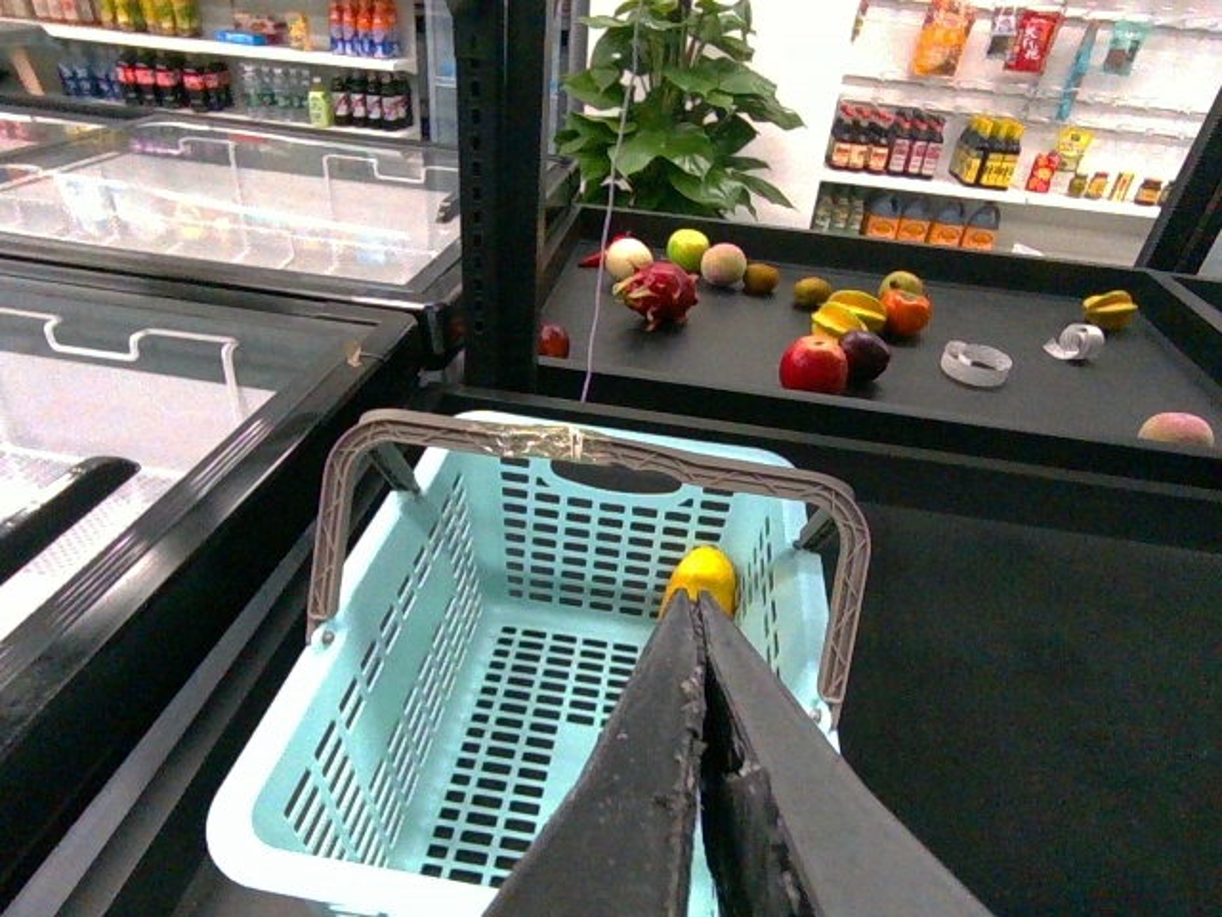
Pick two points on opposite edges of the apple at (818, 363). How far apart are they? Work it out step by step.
True size ≈ 9.6 cm
Edges: (782, 359), (848, 368)
Size in pixels = √((848 - 782)² + (368 - 359)²) = 67 px
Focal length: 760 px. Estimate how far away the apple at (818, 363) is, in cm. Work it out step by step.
Depth = focal length × true size / size in pixels = 760 × 9.6 / 67 = 108.9 cm
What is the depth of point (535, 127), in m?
0.791
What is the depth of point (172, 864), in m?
0.475
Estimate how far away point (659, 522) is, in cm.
65.5
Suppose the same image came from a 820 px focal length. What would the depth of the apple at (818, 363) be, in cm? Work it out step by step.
Depth = focal length × true size / size in pixels = 820 × 9.6 / 67 = 117.5 cm
